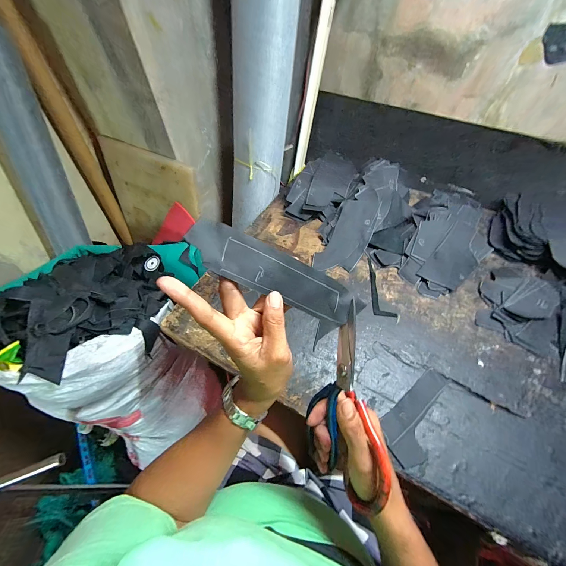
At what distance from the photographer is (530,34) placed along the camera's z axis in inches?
17.30

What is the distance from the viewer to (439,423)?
0.353 m

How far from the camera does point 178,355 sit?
72.2cm

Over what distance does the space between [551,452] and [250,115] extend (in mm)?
743

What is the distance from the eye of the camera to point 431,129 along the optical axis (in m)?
0.614

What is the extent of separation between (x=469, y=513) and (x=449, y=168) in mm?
690

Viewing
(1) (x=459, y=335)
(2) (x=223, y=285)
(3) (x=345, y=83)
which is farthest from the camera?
(3) (x=345, y=83)

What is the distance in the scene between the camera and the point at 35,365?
0.429 metres

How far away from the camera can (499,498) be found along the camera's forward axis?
12.07 inches

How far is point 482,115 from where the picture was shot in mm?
544

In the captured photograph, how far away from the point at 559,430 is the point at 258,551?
0.431 m

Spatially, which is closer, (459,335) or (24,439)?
(459,335)

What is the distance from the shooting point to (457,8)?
1.518ft

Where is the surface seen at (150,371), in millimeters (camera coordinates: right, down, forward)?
(-314, 209, 597)

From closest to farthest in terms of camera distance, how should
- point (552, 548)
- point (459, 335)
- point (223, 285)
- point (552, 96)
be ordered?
point (223, 285), point (552, 548), point (459, 335), point (552, 96)

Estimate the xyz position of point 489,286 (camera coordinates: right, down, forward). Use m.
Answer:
(0.388, 0.007, 0.475)

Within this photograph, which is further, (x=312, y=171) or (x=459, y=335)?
(x=312, y=171)

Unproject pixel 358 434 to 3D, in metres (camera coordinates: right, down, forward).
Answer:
(0.068, 0.136, 0.227)

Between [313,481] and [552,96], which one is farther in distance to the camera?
[552,96]

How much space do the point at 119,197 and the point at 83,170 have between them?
0.099m

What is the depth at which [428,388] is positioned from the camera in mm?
378

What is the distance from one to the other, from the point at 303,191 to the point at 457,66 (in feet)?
1.283

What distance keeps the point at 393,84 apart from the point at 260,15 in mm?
333
